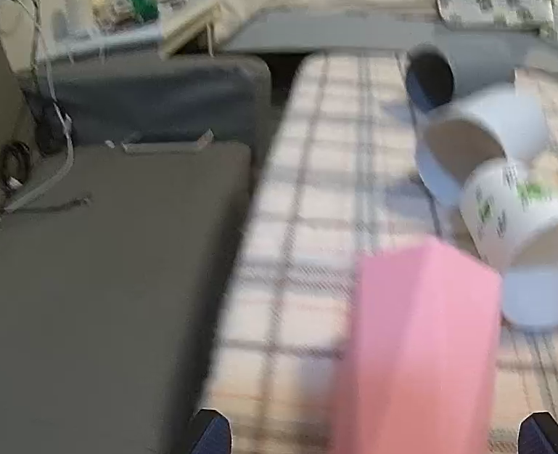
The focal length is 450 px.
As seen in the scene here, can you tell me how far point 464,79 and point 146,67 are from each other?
0.634 m

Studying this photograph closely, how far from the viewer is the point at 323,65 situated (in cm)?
53.9

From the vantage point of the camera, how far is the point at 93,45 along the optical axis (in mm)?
980

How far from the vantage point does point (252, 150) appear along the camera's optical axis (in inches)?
33.12

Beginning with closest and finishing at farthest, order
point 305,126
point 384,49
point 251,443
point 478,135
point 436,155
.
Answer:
point 251,443
point 478,135
point 436,155
point 305,126
point 384,49

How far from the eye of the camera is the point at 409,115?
0.412 m

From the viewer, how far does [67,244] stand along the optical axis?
0.619 metres

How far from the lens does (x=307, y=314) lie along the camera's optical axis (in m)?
0.227

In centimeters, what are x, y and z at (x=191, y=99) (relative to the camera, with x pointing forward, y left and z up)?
(81.0, 16.9, 23.9)

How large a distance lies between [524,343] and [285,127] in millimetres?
277

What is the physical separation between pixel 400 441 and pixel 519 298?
0.396 ft

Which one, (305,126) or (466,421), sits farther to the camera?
(305,126)

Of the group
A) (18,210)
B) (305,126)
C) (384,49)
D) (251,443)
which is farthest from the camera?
(384,49)

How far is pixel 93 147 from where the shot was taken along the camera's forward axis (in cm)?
85.5

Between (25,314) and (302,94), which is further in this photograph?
(25,314)

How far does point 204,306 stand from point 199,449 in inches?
18.00

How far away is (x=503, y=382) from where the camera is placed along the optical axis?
18.1cm

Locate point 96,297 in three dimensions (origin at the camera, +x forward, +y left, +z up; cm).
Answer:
(53.5, 23.6, -8.0)

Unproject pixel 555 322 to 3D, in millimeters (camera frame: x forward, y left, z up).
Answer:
(200, -145, -47)

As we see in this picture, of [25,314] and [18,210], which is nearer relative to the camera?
[25,314]

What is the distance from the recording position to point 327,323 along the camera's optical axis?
0.220 meters

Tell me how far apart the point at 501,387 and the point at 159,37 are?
1018 mm
